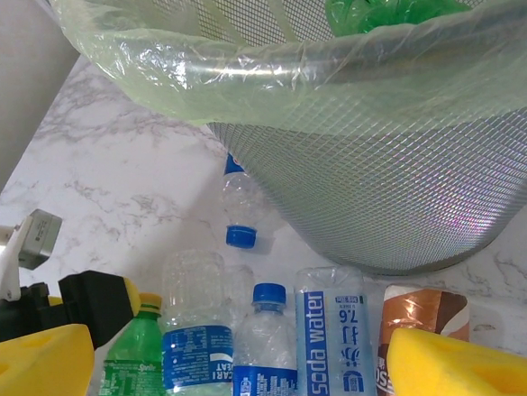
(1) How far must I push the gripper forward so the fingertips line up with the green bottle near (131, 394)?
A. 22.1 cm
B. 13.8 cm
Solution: B. 13.8 cm
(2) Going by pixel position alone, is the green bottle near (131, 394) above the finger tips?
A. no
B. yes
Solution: A. no
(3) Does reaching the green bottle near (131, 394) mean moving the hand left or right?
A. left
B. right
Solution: A. left
